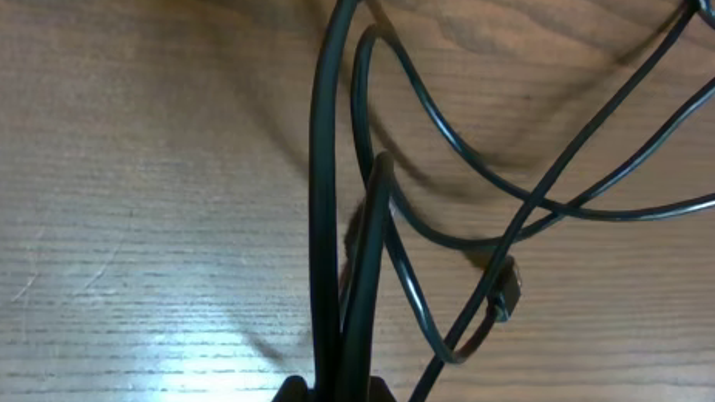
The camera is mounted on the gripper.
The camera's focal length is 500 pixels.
From where the picture was taken, point (170,36) is about 7 in away.
In the real scene, point (170,36) and point (159,113) are separated by 1 in, point to point.
Relative to the camera, point (175,291) sits at a depth of 8 in.
